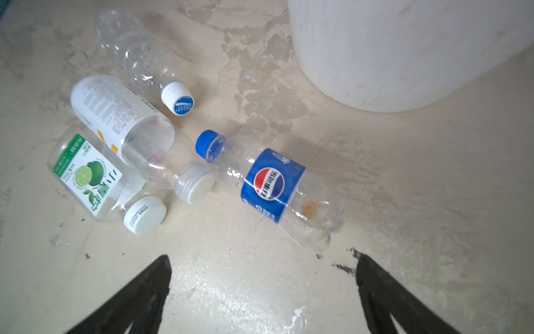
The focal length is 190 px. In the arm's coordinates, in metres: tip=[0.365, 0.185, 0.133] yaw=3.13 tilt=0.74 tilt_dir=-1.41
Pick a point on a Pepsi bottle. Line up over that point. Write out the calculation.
Pepsi bottle: at (288, 193)
Where the gripper would land: (281, 244)
Offset right in the picture ≈ 0.010 m
Offset up in the picture ≈ 0.045 m
Picture right, in the arm's axes = (cos(yaw), sin(yaw)) = (cos(3.13), sin(3.13)) = (-1.000, 0.012)
Picture up, in the arm's axes = (-sin(yaw), cos(yaw)) = (-0.012, -1.000)
Move = offset right × picture right + offset up × picture up = 0.010 × (-1.000, 0.012) + 0.045 × (-0.012, -1.000) = (-0.011, -0.045) m
New position = tip + move = (0.365, 0.185) + (-0.011, -0.045) = (0.354, 0.140) m
Distance to move = √((-0.011)² + (-0.045)²) = 0.046 m
Lined up already (within 0.02 m)? 0.046 ≥ 0.02, so no
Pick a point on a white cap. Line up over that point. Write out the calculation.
White cap: at (145, 213)
Where the gripper would land: (281, 244)
Offset right in the picture ≈ -0.142 m
Offset up in the picture ≈ 0.029 m
Picture right, in the arm's axes = (cos(yaw), sin(yaw)) = (cos(3.13), sin(3.13)) = (-1.000, 0.012)
Picture up, in the arm's axes = (-sin(yaw), cos(yaw)) = (-0.012, -1.000)
Move = offset right × picture right + offset up × picture up = -0.142 × (-1.000, 0.012) + 0.029 × (-0.012, -1.000) = (0.142, -0.031) m
New position = tip + move = (0.365, 0.185) + (0.142, -0.031) = (0.507, 0.154) m
Distance to move = √(0.142² + (-0.031)²) = 0.145 m
Lined up already (within 0.02 m)? 0.145 ≥ 0.02, so no
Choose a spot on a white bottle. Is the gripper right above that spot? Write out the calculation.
White bottle: at (132, 128)
Where the gripper would land: (281, 244)
Offset right in the picture ≈ -0.146 m
Offset up in the picture ≈ 0.108 m
Picture right, in the arm's axes = (cos(yaw), sin(yaw)) = (cos(3.13), sin(3.13)) = (-1.000, 0.012)
Picture up, in the arm's axes = (-sin(yaw), cos(yaw)) = (-0.012, -1.000)
Move = offset right × picture right + offset up × picture up = -0.146 × (-1.000, 0.012) + 0.108 × (-0.012, -1.000) = (0.145, -0.110) m
New position = tip + move = (0.365, 0.185) + (0.145, -0.110) = (0.510, 0.075) m
Distance to move = √(0.145² + (-0.110)²) = 0.182 m
Lined up (within 0.02 m)? 0.182 ≥ 0.02, so no
